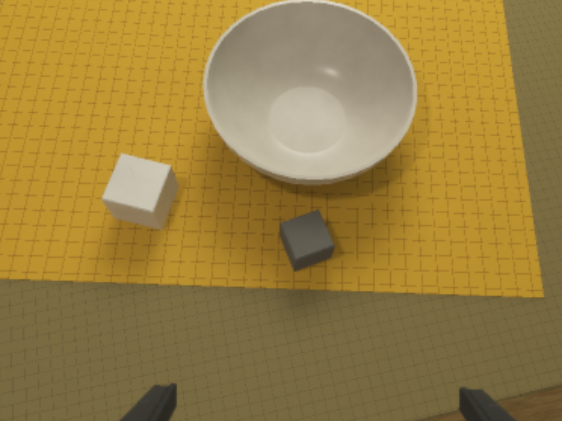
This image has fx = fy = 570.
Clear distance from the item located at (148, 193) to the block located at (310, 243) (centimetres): 9.5
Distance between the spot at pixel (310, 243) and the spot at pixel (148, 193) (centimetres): 13.1
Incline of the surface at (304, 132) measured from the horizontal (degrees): 0
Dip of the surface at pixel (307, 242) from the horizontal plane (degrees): 0
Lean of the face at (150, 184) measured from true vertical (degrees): 90
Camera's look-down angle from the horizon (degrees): 68
